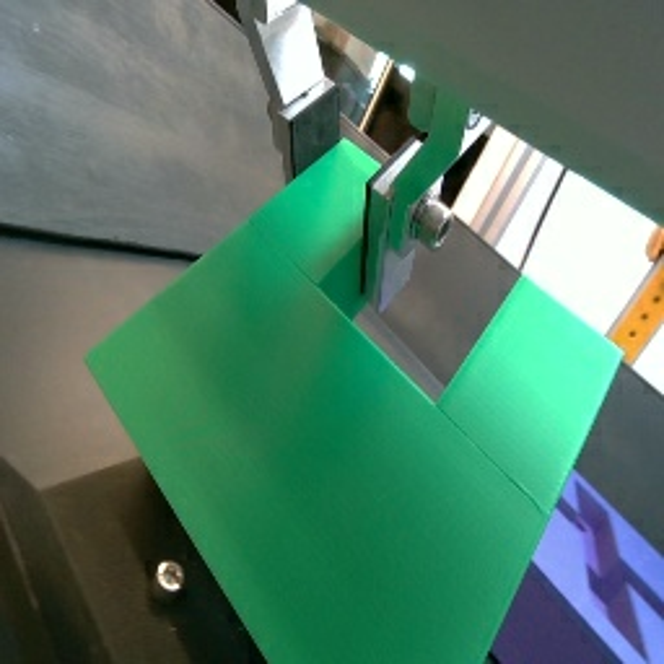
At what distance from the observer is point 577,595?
222 mm

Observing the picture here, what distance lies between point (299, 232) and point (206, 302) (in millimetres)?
32

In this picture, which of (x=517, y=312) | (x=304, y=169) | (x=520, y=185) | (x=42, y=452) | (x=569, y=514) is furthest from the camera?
(x=520, y=185)

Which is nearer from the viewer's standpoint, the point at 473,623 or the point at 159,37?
the point at 473,623

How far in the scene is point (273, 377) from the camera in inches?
3.88

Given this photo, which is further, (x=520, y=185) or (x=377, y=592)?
(x=520, y=185)

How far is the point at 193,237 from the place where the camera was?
1.164 ft

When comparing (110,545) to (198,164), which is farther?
(198,164)

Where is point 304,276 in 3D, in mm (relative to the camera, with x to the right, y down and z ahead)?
(-6, -12, 113)

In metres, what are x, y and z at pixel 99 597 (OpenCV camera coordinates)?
(-0.075, 0.067, 0.134)

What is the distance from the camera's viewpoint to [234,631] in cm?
15.3

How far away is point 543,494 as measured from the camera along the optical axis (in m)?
0.087

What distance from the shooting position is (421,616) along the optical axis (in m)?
0.077

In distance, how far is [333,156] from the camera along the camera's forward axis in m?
0.141

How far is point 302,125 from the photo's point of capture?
0.432 ft

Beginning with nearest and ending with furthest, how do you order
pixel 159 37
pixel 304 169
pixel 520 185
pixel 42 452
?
pixel 304 169, pixel 42 452, pixel 159 37, pixel 520 185

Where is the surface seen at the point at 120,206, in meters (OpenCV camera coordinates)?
(-0.151, -0.070, 0.298)

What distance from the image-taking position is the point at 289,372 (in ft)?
0.326

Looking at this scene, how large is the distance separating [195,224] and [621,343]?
51.9 cm

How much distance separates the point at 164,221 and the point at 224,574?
0.965 feet

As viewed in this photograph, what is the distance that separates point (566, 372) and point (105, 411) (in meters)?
0.194

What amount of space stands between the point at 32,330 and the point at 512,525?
8.82 inches

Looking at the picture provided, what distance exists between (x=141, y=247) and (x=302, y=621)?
0.945 feet
